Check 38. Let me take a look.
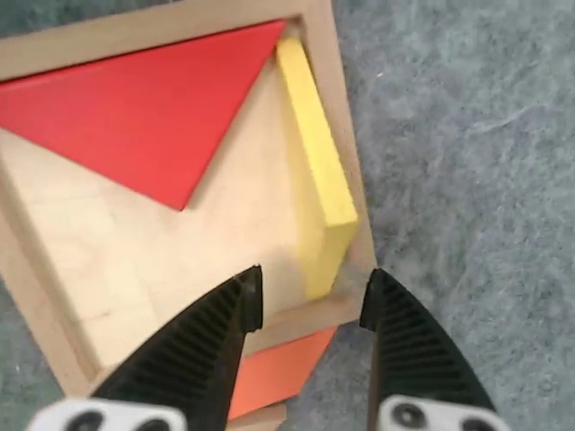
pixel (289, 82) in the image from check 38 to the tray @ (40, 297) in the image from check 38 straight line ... 11.1 centimeters
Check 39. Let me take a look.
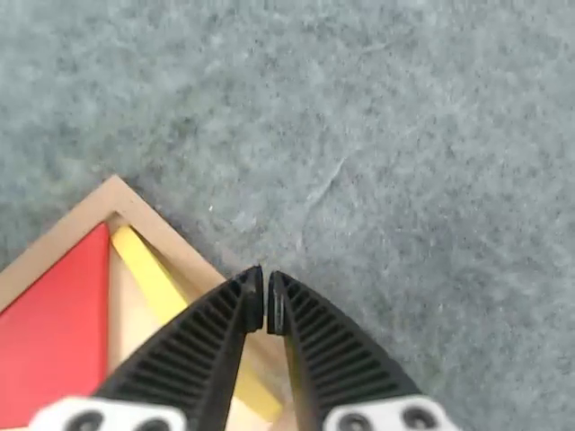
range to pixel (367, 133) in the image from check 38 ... 15.6 centimeters
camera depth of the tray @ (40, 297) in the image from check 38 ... 13.9 centimeters
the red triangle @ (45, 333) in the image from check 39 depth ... 14.2 centimeters
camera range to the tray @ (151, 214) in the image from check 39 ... 15.7 centimeters
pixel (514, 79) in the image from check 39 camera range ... 21.1 centimeters
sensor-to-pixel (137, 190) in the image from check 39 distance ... 16.5 centimeters
